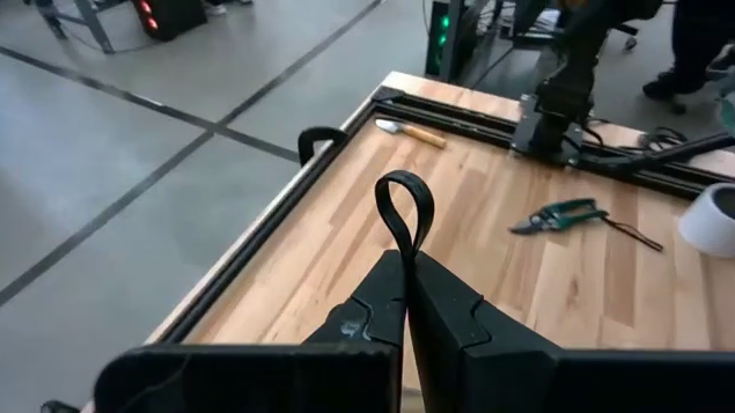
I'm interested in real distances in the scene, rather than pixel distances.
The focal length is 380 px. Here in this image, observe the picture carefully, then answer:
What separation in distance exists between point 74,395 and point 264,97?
6.161ft

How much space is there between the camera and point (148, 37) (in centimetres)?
307.4

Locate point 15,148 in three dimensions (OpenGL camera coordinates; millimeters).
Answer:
(-2035, 334, -2155)

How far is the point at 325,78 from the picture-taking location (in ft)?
8.76

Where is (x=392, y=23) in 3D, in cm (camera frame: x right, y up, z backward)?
(22.4, 160.4, -328.9)

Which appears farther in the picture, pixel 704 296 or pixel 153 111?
pixel 153 111

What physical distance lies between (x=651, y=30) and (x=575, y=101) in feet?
11.63

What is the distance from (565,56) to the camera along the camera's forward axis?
0.62 meters

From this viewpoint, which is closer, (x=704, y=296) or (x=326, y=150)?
(x=704, y=296)

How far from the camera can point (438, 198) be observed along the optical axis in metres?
0.68

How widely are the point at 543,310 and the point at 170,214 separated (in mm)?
1761

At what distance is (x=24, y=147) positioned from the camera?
2.16m

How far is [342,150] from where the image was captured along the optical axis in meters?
0.77

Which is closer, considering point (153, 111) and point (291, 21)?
point (153, 111)

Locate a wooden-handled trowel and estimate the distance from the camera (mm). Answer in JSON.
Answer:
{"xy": [408, 131], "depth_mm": 796}

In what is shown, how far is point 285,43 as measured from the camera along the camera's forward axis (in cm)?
303.0

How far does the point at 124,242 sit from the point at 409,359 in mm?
1682

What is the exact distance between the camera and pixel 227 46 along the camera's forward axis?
299.8 centimetres
